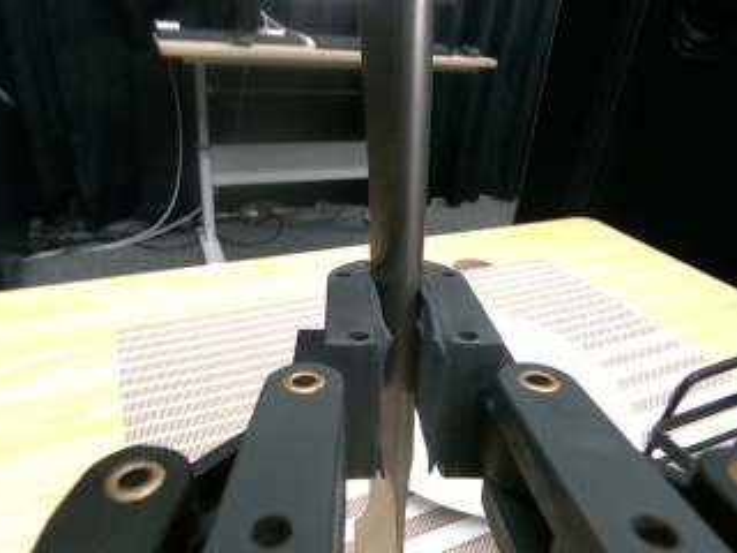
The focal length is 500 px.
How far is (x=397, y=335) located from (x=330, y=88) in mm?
2026

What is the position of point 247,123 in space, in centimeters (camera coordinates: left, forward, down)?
(47.5, 192.2, -59.8)

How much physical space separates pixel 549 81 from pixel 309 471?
1609 millimetres

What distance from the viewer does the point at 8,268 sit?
4.553 feet

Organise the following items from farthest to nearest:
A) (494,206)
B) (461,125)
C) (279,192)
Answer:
(494,206) > (461,125) > (279,192)

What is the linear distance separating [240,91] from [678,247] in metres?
1.52

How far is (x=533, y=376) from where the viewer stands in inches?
2.96

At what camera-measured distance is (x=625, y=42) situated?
1.33 m

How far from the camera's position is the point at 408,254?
0.307 ft

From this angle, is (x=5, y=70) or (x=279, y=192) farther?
(x=279, y=192)

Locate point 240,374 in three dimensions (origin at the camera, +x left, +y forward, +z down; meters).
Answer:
(0.093, 0.357, 0.071)

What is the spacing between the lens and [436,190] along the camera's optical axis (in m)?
2.46

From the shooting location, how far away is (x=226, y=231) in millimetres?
1984

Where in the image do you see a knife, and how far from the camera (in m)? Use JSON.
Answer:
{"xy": [399, 162], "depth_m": 0.085}

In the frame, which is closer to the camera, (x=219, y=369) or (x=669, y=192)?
(x=219, y=369)

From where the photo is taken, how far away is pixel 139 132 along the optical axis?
5.966 ft

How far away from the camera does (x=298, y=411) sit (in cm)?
6.4

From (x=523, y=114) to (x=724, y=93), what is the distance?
4.475ft
